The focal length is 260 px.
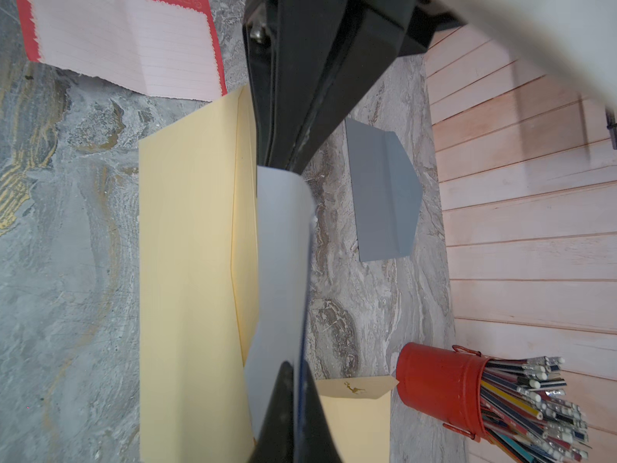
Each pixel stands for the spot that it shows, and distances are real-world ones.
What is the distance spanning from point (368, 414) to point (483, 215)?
17.60 inches

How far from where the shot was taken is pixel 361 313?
390 mm

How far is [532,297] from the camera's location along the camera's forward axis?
0.50m

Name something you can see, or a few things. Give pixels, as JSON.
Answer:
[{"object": "letter paper", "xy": [282, 261]}]

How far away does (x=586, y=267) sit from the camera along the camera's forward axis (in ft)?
1.47

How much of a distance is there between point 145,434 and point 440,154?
69.7 centimetres

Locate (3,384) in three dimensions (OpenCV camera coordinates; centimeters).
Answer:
(-20.7, 9.7, 16.6)

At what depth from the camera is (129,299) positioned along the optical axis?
0.22 meters

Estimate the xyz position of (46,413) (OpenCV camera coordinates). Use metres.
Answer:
(-0.188, 0.122, 0.177)

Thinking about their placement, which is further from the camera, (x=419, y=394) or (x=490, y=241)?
(x=490, y=241)

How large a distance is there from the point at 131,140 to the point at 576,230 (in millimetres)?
662

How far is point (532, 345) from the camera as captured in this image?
0.49m

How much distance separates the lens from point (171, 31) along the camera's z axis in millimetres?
267

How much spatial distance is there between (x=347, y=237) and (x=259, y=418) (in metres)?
0.29

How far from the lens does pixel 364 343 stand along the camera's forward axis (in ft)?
1.27

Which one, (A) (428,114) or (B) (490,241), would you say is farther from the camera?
(A) (428,114)

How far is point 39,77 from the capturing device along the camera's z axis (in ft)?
0.65

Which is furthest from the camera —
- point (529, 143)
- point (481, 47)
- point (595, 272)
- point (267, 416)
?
point (481, 47)
